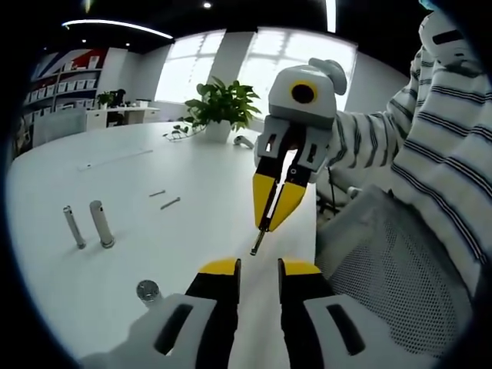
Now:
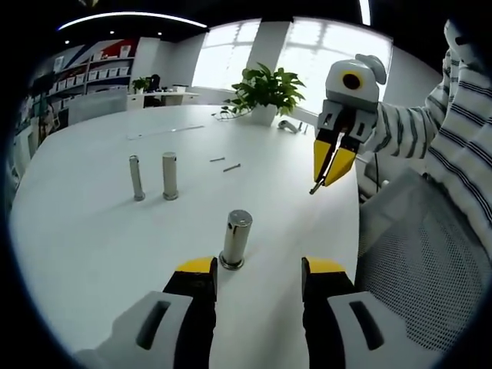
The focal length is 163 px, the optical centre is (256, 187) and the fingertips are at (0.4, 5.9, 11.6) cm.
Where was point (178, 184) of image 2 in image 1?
[113, 231]
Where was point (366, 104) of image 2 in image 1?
[319, 120]
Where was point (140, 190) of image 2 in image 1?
[80, 238]
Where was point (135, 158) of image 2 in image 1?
[68, 210]
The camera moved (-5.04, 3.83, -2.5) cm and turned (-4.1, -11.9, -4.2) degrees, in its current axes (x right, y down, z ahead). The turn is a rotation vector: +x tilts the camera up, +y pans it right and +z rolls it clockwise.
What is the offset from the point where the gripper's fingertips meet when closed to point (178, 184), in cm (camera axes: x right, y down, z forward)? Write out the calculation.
Same point in image 1: (113, 231)
Lens distortion: too large to triangulate
Depth ≈ 24.2 cm
Right of the camera ≈ -12.5 cm
Down from the camera ≈ -0.5 cm
Offset = (right, down, depth) - fingertips = (-12.5, -0.5, 24.2) - (0.4, 5.9, 11.6) = (-12.9, -6.4, 12.6) cm
Between the fingers? no
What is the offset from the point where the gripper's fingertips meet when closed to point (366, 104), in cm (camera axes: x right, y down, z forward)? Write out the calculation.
Same point in image 1: (319, 120)
Lens distortion: too large to triangulate
Depth ≈ 15.5 cm
Right of the camera ≈ 14.2 cm
Down from the camera ≈ -10.7 cm
Offset = (right, down, depth) - fingertips = (14.2, -10.7, 15.5) - (0.4, 5.9, 11.6) = (13.8, -16.6, 3.9) cm
Between the fingers? no
